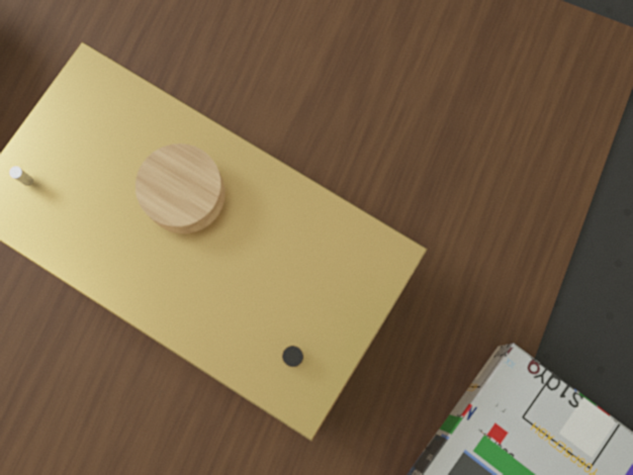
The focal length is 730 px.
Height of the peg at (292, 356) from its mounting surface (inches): 0.3 inches
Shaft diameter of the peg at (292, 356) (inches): 0.3 inches
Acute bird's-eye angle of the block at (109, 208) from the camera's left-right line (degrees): 32°
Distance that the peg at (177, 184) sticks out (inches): 0.5 inches
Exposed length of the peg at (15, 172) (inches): 0.5 inches
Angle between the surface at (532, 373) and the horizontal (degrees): 0°
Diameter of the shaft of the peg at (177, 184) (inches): 1.2 inches
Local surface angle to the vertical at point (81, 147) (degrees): 90°
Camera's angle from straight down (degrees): 11°
